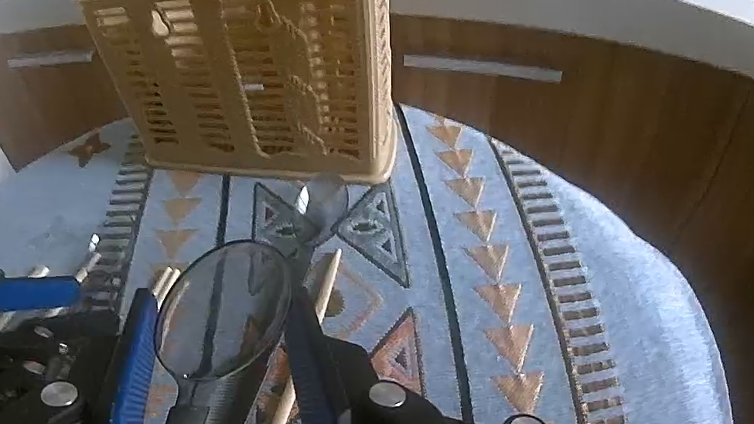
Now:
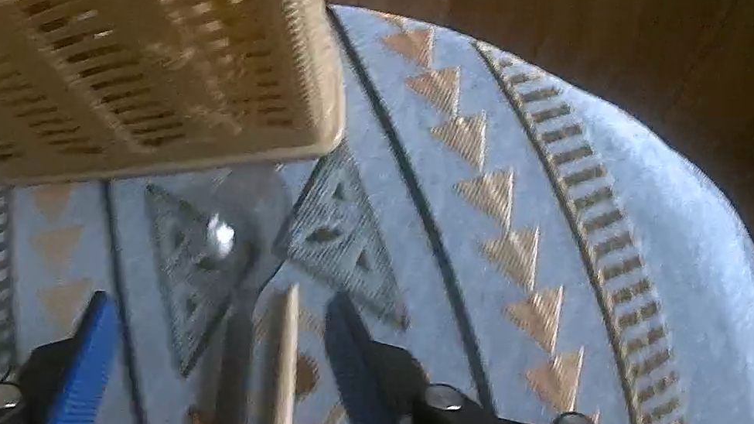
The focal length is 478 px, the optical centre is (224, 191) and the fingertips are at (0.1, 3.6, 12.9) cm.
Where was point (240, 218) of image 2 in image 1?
[313, 210]
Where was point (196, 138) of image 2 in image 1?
[298, 152]
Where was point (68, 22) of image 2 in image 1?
[254, 50]
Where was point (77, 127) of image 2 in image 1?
[226, 125]
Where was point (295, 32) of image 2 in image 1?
[372, 100]
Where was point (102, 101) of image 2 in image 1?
[249, 109]
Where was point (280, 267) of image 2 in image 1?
[332, 239]
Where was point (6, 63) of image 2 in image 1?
[205, 66]
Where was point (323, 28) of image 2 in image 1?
[388, 102]
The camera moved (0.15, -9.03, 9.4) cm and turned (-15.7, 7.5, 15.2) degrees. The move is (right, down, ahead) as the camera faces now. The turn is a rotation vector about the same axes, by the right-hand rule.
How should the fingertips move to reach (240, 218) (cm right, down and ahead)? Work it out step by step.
Match in image 1: (313, 210)
Lens distortion: small
Corrected for the turn = (313, 210) rotated by (15.7, -7.5, -15.2) degrees = (236, 63)
Disparity in y = 63 - 218 = -155 px
Pixels from centre = 63 - 191 = -128 px
Depth = (focal length · move down - pixels from centre · move ahead) / disparity = (478 · (-9.03) - (-128) · 9.4) / (-155) = (-4316.34 - (-1203.2)) / (-155) = -3113.14 / (-155) = 20.1 cm
Right of the camera = (x - centre x) · depth / focal length = (240 - 224) · 20.1 / 478 = 0.7 cm
Down from the camera = (y - centre y) · depth / focal length = (218 - 191) · 20.1 / 478 = 1.1 cm
Offset = (right, down, depth) - fingertips = (0.7, 1.1, 20.1) - (0.1, 3.6, 12.9) = (0.6, -2.5, 7.2) cm
Between the fingers? no
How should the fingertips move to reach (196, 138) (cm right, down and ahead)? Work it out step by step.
Match in image 1: (298, 152)
Lens distortion: small
Corrected for the turn = (298, 152) rotated by (15.7, -7.5, -15.2) degrees = (206, 5)
Disparity in y = 5 - 138 = -133 px
Pixels from centre = 5 - 191 = -186 px
Depth = (focal length · move down - pixels from centre · move ahead) / disparity = (478 · (-9.03) - (-186) · 9.4) / (-133) = (-4316.34 - (-1748.4)) / (-133) = -2567.94 / (-133) = 19.3 cm
Right of the camera = (x - centre x) · depth / focal length = (196 - 224) · 19.3 / 478 = -1.1 cm
Down from the camera = (y - centre y) · depth / focal length = (138 - 191) · 19.3 / 478 = -2.1 cm
Offset = (right, down, depth) - fingertips = (-1.1, -2.1, 19.3) - (0.1, 3.6, 12.9) = (-1.2, -5.7, 6.4) cm
Between the fingers? no
